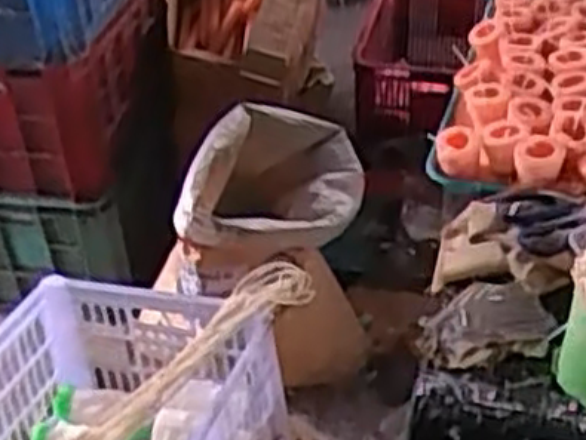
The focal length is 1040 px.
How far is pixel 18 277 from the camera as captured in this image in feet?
6.143

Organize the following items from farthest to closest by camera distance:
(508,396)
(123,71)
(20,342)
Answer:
(123,71) > (20,342) > (508,396)

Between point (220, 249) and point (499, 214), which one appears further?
point (220, 249)

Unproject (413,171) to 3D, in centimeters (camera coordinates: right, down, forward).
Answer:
(22.9, -9.3, 198.2)

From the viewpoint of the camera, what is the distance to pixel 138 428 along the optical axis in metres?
1.123

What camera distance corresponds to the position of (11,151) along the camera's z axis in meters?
1.698

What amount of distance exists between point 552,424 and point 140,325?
1.591ft

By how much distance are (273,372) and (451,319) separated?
245 mm

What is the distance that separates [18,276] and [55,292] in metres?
0.718

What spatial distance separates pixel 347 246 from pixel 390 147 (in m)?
0.208

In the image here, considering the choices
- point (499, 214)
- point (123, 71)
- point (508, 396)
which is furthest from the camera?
point (123, 71)

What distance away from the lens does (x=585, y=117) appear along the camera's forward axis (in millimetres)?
1119

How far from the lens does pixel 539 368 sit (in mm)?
926

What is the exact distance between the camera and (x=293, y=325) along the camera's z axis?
1.663 m

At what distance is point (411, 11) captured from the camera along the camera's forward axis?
2189 mm

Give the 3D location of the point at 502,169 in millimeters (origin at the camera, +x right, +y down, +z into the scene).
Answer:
(223, -54, 1108)

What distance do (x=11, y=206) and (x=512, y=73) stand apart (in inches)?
36.86

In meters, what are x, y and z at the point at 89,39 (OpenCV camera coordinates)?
(-0.312, -0.278, 1.599)

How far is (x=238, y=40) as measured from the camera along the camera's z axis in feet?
6.066

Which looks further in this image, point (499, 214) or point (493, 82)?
point (493, 82)

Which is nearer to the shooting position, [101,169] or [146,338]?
[146,338]

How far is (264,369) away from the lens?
110.0cm

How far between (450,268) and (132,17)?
0.965 m
